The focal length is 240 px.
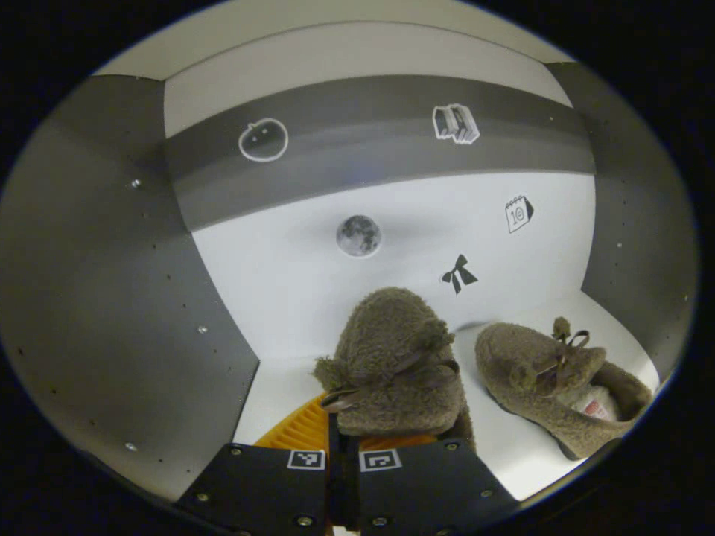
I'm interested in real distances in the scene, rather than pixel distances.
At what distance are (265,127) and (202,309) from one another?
0.20 metres

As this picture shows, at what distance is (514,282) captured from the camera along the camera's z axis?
26.3 cm

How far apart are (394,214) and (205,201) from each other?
0.17m

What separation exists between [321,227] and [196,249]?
0.13 meters

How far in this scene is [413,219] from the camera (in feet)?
0.69

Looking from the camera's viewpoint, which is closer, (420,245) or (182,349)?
(182,349)

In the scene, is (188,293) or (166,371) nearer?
(166,371)

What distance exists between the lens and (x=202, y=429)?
0.13 metres

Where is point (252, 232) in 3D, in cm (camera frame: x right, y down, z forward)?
(-9.6, -3.7, 20.0)

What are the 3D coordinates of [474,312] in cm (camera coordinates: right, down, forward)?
(15.4, 6.4, 27.8)

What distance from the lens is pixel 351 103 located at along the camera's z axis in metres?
0.15

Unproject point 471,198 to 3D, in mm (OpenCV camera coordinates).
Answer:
(113, -77, 206)

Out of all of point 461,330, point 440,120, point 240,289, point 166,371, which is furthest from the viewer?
point 461,330

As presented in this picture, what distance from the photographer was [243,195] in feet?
0.60

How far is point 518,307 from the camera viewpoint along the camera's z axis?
285 millimetres

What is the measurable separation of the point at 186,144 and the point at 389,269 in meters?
0.24

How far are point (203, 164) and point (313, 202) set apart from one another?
11.2 cm

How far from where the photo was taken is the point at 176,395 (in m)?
0.12

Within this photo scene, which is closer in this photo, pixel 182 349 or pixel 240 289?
pixel 182 349

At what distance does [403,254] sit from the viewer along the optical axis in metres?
0.23

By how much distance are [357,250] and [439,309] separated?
0.13 metres

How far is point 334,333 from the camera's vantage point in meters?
0.27

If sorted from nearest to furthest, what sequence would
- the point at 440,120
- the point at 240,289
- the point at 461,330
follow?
the point at 440,120
the point at 240,289
the point at 461,330
